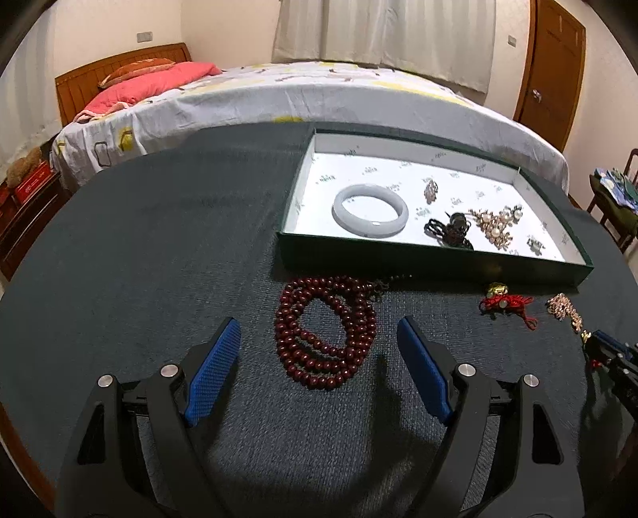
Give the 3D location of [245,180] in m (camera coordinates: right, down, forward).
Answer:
(-0.083, -0.086, 0.259)

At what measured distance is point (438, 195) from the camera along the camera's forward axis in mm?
251

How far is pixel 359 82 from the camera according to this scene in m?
0.51

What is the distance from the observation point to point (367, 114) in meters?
0.48

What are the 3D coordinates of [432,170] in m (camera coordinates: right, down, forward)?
(0.153, -0.117, 0.294)

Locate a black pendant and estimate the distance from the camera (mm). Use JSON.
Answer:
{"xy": [448, 228], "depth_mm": 195}

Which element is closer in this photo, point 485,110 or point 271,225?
point 271,225

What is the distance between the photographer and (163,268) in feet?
0.56

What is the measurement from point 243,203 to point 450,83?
203.2 centimetres

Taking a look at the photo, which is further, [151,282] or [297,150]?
[297,150]

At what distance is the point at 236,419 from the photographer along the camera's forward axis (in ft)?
0.34

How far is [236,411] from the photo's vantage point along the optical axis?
0.353 feet

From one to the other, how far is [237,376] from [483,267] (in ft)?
0.59

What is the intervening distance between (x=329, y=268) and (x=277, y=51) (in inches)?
79.29

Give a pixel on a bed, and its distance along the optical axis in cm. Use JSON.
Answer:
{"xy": [279, 95], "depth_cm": 48.0}

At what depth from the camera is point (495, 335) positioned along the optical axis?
0.451 ft

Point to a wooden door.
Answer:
(554, 67)

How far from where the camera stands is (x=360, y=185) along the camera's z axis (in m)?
0.24

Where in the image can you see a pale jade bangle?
(371, 210)

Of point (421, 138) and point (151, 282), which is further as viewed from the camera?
point (421, 138)

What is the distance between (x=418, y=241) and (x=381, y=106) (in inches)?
16.63

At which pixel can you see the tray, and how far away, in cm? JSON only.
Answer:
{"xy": [438, 255], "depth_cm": 14.8}
